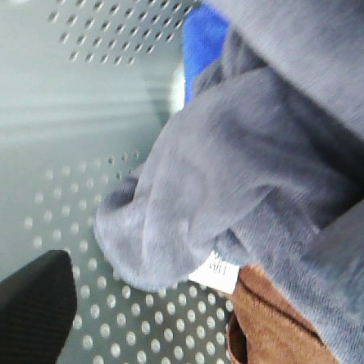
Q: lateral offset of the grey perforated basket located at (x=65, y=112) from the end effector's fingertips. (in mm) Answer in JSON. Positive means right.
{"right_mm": -95}

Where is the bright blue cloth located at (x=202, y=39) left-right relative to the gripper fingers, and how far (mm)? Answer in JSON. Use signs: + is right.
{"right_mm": -12}

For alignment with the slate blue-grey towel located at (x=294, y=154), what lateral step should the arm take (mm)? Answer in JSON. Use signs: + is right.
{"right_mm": 28}

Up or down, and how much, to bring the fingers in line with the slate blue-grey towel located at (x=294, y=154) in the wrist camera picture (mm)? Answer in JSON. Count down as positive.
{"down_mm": -21}

